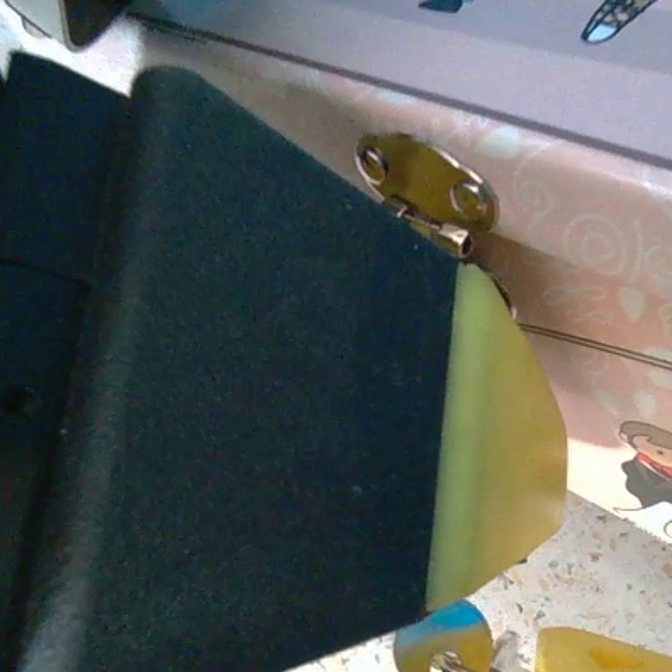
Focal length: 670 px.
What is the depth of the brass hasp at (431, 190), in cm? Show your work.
Real size ≈ 2.0 cm
Opposite edges: (363, 135), (484, 232)
Size in the image = √((484 − 363)² + (232 − 135)²) = 155 px
Depth = focal length × real size ÷ size in the image = 670 × 2.0 ÷ 155 = 8.6 cm
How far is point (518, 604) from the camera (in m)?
0.177
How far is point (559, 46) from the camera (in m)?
0.078
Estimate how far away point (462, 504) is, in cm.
6.5
